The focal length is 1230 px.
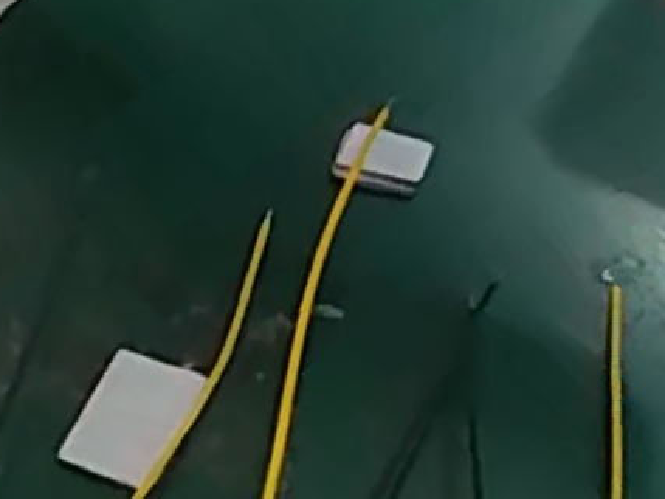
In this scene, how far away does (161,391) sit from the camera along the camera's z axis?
187 millimetres

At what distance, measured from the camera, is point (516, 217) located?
213mm

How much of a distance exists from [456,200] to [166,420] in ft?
0.209

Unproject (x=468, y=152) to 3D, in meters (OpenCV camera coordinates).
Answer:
(0.024, -0.017, 0.218)

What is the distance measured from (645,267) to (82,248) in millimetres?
95

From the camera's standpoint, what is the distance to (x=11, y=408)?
0.186m

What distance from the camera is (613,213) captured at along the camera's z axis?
21.5 cm

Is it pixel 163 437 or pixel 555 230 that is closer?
pixel 163 437

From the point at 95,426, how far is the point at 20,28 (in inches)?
3.56

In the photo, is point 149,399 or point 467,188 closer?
point 149,399

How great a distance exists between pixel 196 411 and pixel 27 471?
25mm

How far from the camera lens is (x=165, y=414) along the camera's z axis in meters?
0.185

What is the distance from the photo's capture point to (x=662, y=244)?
0.211 m

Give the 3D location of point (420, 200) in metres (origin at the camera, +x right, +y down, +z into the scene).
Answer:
(0.015, -0.009, 0.213)

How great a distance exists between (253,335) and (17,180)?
0.175ft

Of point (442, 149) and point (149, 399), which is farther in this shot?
point (442, 149)

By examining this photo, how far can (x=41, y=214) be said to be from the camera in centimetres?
21.1

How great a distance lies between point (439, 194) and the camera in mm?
214

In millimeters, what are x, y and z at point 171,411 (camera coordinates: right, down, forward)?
(-24, 24, 185)

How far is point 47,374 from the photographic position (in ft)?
0.622
